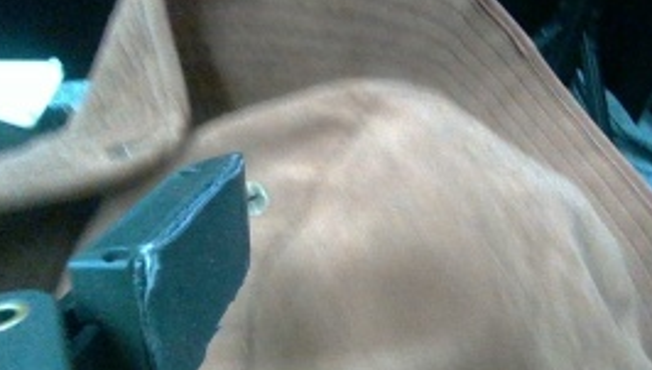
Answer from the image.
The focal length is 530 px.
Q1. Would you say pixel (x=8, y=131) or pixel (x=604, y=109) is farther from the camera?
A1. pixel (x=604, y=109)

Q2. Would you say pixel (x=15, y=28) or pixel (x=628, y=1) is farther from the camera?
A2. pixel (x=628, y=1)

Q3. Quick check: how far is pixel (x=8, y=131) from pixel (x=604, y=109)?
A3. ~4.6 ft

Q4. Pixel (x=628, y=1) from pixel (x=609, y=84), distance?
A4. ~0.8 ft

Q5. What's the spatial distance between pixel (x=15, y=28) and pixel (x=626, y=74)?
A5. ~4.5 ft

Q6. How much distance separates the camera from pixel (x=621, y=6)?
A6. ~4.3 ft

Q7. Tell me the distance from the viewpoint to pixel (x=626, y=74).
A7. ~4.4 ft

